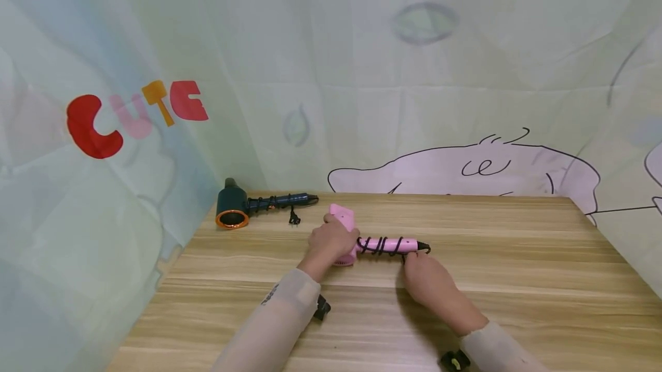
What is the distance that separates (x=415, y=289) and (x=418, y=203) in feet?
0.996

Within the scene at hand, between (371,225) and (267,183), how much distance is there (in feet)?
1.061

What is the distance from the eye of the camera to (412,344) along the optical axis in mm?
438

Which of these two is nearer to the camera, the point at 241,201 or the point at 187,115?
the point at 187,115

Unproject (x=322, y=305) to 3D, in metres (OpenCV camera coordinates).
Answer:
(-0.013, 0.220, 0.422)

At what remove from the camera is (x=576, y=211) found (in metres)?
0.639

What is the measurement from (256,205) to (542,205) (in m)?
0.759

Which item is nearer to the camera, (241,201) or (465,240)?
(465,240)

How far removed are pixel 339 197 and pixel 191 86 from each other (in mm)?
452

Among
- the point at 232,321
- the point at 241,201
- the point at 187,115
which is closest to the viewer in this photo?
the point at 232,321

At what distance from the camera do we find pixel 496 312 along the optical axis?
0.466m

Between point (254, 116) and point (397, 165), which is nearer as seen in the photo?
point (254, 116)

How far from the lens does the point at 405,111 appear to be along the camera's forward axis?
548 millimetres

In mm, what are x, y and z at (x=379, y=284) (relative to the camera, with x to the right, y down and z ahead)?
(101, 226, 522)

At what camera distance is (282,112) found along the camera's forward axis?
0.579m

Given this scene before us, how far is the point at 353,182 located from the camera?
0.713m

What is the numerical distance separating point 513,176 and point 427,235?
0.305 meters

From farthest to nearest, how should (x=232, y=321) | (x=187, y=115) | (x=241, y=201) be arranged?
(x=241, y=201), (x=187, y=115), (x=232, y=321)

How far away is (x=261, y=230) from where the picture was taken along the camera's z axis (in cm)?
64.6

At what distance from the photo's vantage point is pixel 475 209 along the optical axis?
66.0 centimetres

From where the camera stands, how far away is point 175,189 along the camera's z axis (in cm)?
57.6

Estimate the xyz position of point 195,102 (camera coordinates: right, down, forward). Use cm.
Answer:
(-29.9, -20.6, 57.5)

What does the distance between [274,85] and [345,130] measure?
0.610ft
